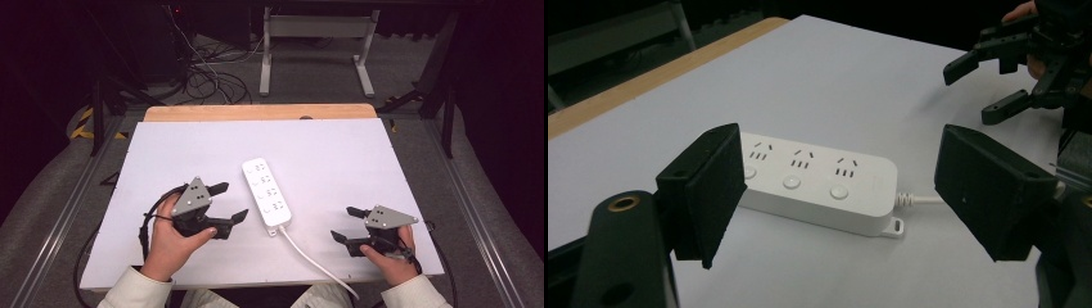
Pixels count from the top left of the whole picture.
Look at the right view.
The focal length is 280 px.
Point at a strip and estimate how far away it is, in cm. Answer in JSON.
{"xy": [817, 183], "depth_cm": 24.2}
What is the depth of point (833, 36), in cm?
53.9
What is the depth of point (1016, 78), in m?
0.411
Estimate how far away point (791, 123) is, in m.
0.352
